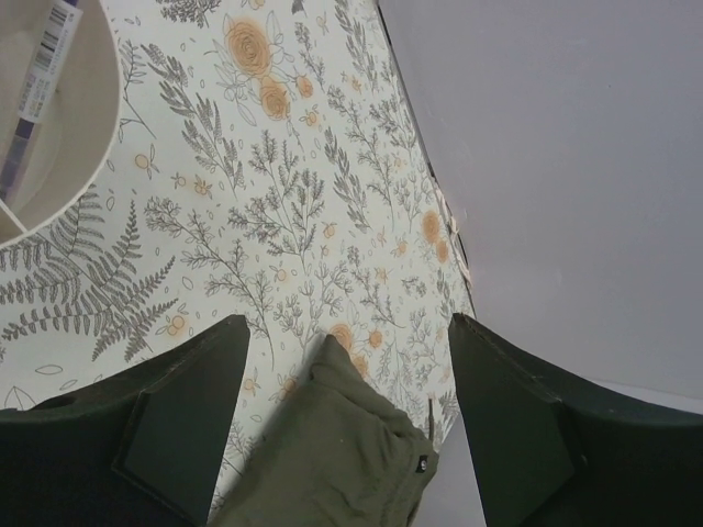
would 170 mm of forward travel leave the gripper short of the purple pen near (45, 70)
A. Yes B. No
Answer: B
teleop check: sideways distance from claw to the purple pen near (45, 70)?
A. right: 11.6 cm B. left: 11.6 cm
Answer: B
